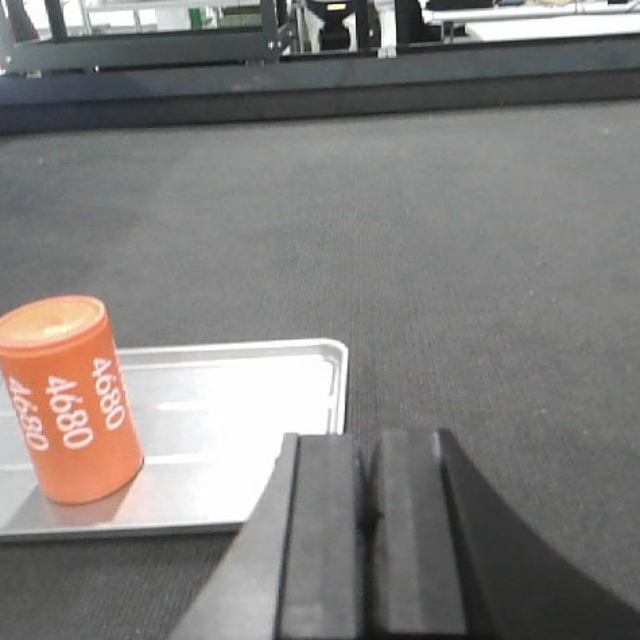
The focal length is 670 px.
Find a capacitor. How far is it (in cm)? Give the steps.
Location: (68, 398)
Opposite edges: (39, 301), (105, 497)
Size in the image = sqrt((105 - 39)^2 + (497 - 301)^2) = 207 px
True size ≈ 9.3 cm
Depth = focal length * true size / size in the image = 670 * 9.3 / 207 = 30.1 cm
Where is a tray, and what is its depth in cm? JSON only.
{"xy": [239, 412], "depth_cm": 35.1}
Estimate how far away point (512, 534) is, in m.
0.085
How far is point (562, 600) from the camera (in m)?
0.071
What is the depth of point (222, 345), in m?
0.400
